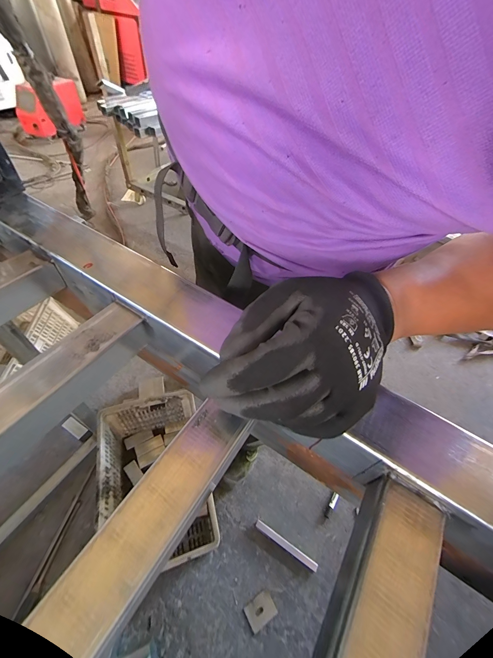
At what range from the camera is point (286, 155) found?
17.7cm

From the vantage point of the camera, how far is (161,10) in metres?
0.18

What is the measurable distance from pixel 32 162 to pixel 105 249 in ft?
6.34

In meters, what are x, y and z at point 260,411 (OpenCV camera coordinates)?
(0.009, 0.050, 0.170)

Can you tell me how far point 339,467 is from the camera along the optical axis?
241 millimetres

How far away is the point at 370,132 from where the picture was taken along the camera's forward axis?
0.14 metres

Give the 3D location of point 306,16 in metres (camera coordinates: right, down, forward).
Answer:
(0.029, -0.152, 0.136)

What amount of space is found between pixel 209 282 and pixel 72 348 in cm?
40.3

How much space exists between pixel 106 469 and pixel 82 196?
85.5cm

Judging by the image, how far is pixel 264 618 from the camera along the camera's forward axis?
802 mm

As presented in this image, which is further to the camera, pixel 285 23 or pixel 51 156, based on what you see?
pixel 51 156

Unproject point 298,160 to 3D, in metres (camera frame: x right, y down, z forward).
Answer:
(0.033, -0.107, 0.177)

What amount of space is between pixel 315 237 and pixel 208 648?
109.3 centimetres

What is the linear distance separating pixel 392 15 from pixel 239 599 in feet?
3.79

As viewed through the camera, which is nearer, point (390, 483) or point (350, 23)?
point (350, 23)

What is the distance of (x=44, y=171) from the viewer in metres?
1.94

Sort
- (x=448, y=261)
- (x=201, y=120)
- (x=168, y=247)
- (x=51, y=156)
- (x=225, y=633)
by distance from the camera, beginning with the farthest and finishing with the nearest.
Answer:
(x=51, y=156), (x=168, y=247), (x=225, y=633), (x=448, y=261), (x=201, y=120)

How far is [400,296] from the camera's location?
23.5 cm

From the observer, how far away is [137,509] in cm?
17.8

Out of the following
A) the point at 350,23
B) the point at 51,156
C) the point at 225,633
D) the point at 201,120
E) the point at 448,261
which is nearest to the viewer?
the point at 350,23

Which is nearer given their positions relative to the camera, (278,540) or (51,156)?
(278,540)

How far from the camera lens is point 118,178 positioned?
194.1 cm

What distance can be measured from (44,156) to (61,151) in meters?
0.12
